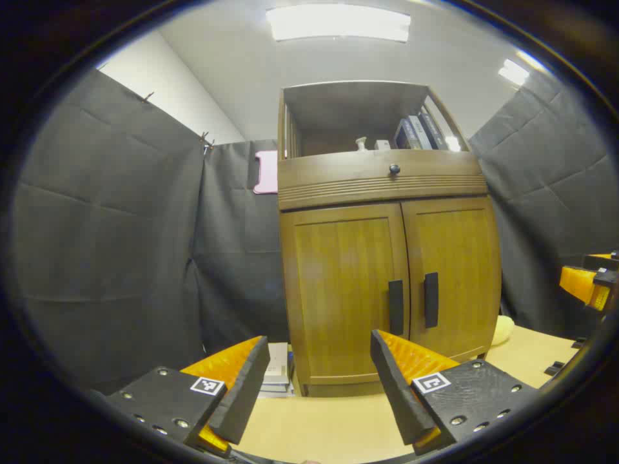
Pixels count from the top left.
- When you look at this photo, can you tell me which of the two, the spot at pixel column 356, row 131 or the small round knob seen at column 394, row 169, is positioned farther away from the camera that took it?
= spot at pixel column 356, row 131
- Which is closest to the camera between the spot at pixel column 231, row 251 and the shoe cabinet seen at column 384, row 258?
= shoe cabinet seen at column 384, row 258
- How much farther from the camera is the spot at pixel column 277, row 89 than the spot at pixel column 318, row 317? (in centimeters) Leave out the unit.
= 154.5
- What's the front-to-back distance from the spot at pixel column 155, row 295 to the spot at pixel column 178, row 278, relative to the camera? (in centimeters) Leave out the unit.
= 16.6
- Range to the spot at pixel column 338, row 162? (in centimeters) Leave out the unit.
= 51.3
